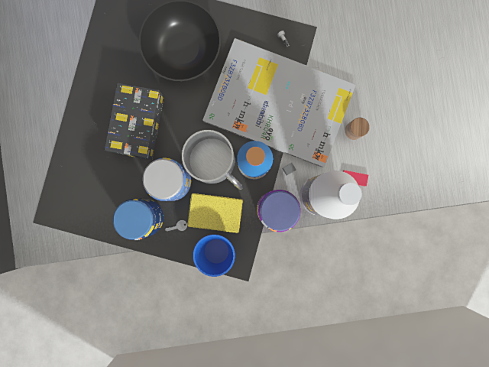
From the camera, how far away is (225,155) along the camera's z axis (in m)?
1.006

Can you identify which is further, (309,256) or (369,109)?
(309,256)

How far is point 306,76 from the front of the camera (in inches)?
39.29

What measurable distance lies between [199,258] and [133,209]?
0.155 m

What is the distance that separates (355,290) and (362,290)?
0.071 feet

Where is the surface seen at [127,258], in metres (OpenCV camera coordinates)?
(-0.368, 0.236, 1.648)

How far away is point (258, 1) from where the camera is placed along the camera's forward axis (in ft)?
3.350

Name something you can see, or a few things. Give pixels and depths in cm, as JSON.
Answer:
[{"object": "sponge", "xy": [215, 212], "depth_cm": 97.0}, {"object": "jar", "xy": [279, 210], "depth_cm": 85.3}]

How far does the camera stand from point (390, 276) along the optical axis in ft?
5.394

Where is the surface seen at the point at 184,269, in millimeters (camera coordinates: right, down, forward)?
(-188, 269, 1647)

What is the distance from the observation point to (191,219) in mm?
969

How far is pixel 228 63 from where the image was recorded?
99.9 cm

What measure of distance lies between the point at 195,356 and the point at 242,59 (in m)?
0.893

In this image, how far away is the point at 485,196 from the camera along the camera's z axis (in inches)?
39.69

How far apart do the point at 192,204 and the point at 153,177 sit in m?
0.109

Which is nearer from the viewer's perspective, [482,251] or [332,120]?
[332,120]

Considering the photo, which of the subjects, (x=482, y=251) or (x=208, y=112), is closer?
(x=208, y=112)

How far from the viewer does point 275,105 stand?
39.23 inches
